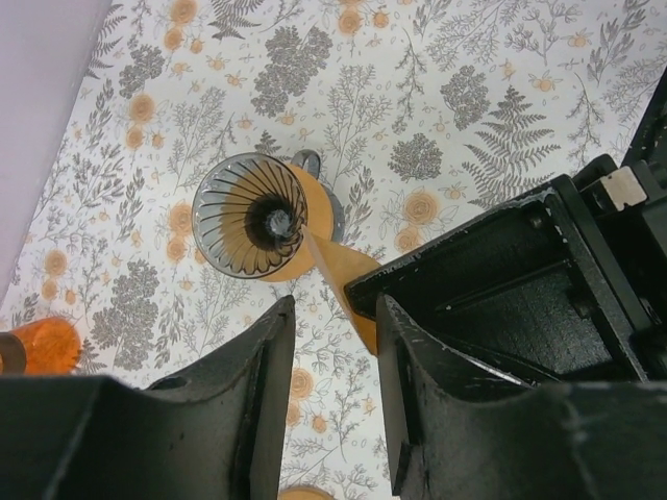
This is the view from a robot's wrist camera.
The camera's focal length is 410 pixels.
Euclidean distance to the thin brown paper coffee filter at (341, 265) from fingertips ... 0.019 metres
